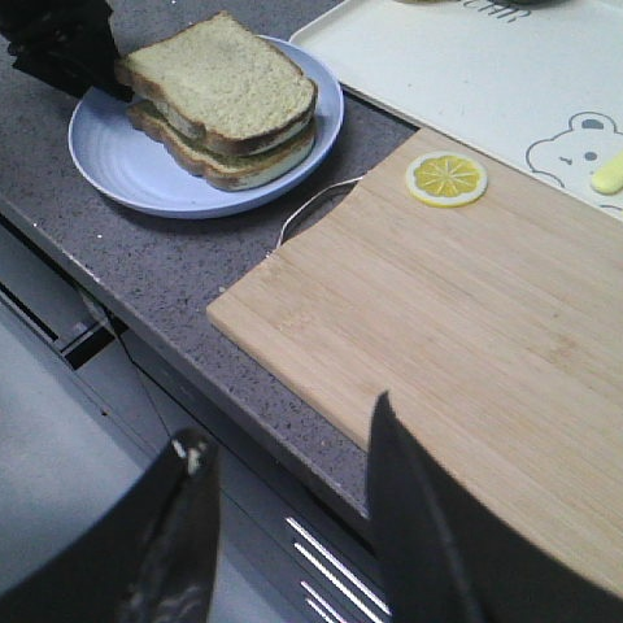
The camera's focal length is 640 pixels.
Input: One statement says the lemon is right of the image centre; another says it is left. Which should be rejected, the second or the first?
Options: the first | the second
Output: the second
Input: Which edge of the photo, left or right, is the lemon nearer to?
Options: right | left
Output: right
